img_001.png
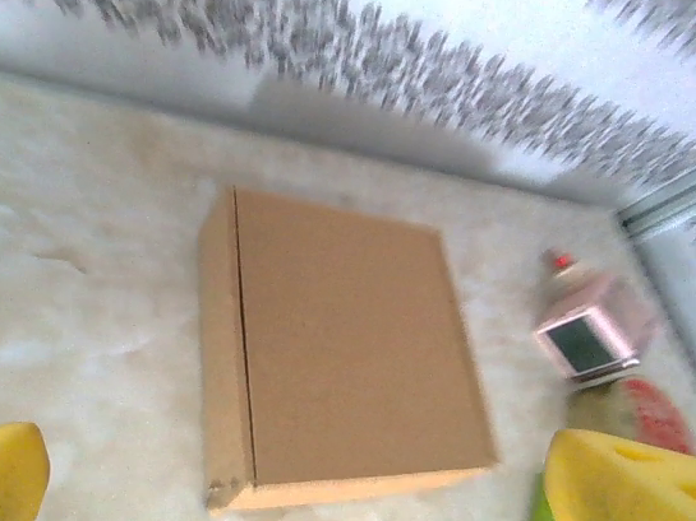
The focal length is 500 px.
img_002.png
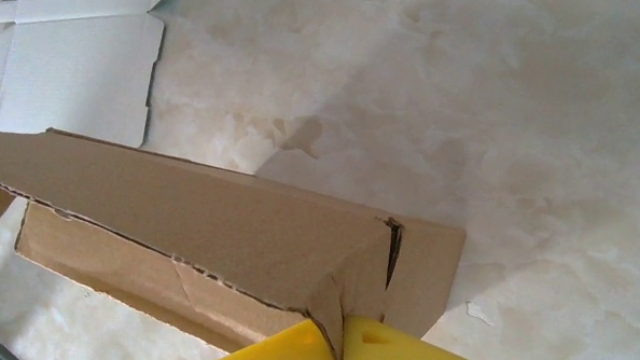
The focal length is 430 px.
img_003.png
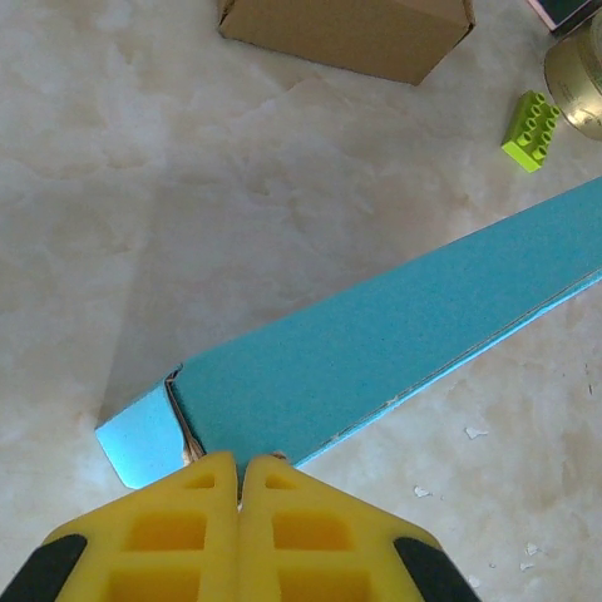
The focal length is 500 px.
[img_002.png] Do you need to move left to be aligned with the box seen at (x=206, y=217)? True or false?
true
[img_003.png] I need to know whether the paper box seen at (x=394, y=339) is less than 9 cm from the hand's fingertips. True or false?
true
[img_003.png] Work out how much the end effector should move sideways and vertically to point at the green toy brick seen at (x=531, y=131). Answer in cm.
Move 21.6 cm to the right and 2.9 cm up.
